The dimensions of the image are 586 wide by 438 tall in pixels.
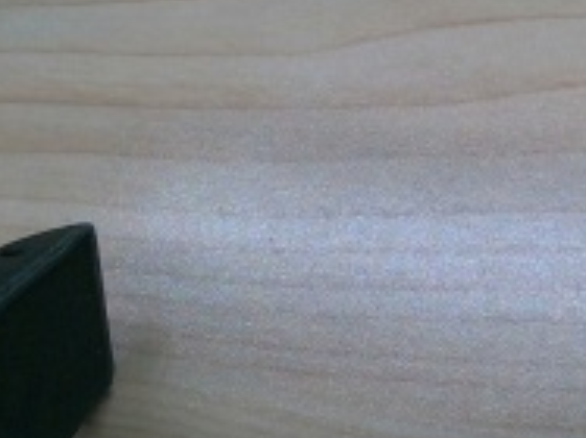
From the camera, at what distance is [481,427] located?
3.68 inches

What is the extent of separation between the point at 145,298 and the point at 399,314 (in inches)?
1.51

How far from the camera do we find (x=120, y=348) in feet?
0.34

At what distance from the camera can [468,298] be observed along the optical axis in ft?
0.33

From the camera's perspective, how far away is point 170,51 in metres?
0.13

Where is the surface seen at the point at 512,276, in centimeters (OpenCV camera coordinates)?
(3.4, 0.9, 10.2)

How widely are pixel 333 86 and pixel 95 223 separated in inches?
1.82

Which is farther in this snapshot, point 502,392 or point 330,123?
point 330,123

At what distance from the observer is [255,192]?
11.3cm

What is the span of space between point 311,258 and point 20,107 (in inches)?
2.32

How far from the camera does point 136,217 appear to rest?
11.3 cm

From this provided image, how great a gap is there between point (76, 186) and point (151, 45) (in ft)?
0.10

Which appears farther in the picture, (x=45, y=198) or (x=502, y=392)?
(x=45, y=198)

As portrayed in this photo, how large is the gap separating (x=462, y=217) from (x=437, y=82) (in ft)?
0.09

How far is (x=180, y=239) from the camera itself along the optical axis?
11.0 cm

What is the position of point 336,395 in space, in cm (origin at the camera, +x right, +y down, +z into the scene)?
(0.6, 2.5, 9.8)

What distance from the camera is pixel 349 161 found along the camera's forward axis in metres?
0.11

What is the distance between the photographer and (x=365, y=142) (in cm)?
11.5

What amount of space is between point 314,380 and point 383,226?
0.087ft

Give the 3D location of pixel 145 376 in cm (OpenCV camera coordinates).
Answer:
(-2.1, 2.3, 10.2)

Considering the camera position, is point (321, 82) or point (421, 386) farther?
point (321, 82)
